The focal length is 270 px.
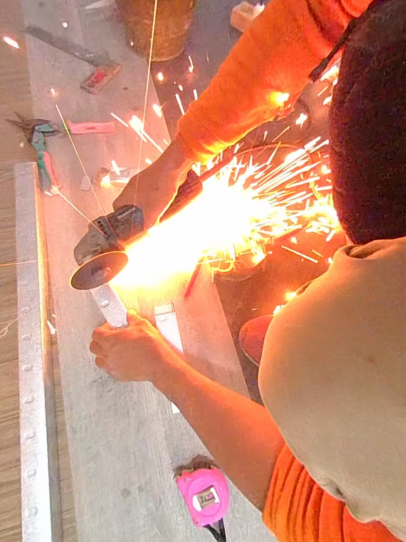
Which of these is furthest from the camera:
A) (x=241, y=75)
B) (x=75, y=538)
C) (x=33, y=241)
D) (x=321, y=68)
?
(x=33, y=241)

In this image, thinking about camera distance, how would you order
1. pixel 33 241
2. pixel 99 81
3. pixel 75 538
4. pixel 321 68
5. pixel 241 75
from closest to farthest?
1. pixel 321 68
2. pixel 241 75
3. pixel 75 538
4. pixel 33 241
5. pixel 99 81

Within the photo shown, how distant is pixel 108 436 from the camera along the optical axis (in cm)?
42.7

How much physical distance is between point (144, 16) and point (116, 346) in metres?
0.719

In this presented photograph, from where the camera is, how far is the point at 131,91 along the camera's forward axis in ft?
2.200

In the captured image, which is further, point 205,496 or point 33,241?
point 33,241

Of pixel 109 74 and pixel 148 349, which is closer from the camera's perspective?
pixel 148 349

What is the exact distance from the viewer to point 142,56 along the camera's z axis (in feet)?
2.278

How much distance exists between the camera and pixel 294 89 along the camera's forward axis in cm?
34.3

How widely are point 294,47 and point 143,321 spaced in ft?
1.319

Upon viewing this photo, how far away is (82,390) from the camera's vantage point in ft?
1.441

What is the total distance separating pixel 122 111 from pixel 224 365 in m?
0.625

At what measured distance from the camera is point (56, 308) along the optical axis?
18.30 inches

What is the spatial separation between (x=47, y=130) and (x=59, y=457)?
64.2 cm

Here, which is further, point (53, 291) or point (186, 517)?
point (53, 291)

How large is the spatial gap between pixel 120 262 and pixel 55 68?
1.875ft

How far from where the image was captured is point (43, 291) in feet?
1.510

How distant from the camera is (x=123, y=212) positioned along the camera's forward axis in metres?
0.430

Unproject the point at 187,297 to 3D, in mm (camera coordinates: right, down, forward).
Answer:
(-35, 51, 517)

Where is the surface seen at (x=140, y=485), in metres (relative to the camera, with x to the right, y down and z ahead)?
(-0.100, 0.330, 0.414)

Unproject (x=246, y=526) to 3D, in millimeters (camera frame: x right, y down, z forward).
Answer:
(60, 384, 422)

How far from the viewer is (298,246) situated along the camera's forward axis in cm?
58.7

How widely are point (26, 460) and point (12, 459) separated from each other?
5.3cm
